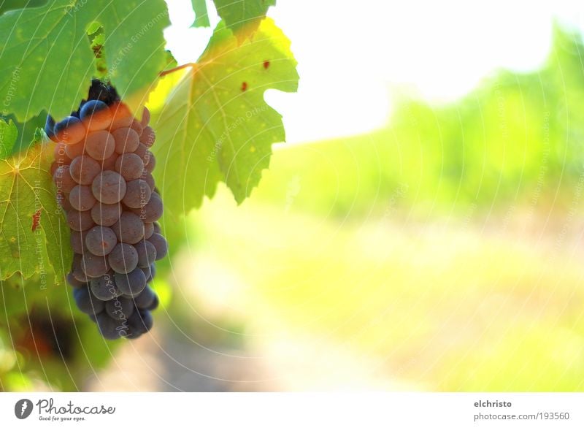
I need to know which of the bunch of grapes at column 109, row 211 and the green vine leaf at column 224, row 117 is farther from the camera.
the green vine leaf
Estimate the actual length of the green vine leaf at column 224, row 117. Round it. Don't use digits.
five inches
